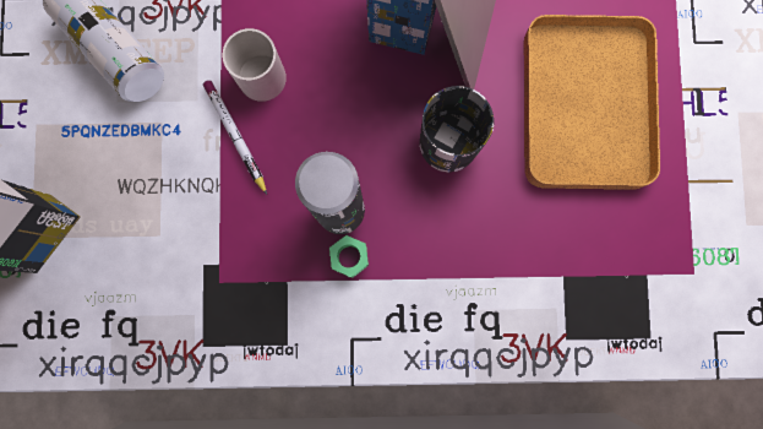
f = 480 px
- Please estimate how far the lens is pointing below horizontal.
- 80°
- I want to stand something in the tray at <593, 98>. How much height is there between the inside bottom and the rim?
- 0.017 meters
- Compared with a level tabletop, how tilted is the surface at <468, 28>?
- 70°
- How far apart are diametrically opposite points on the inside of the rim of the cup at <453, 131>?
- 0.067 meters
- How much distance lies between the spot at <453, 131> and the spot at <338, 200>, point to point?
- 0.203 meters
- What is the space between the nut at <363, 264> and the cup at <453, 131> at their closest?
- 0.114 meters
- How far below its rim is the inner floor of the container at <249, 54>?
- 0.049 meters
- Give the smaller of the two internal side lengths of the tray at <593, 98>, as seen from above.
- 0.137 meters
